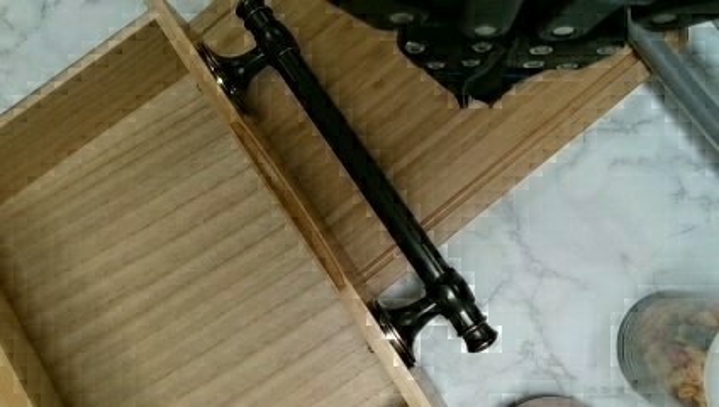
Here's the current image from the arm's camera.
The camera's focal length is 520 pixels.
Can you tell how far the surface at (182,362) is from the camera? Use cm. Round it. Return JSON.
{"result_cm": 44}
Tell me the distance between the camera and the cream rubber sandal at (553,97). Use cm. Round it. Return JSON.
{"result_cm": null}
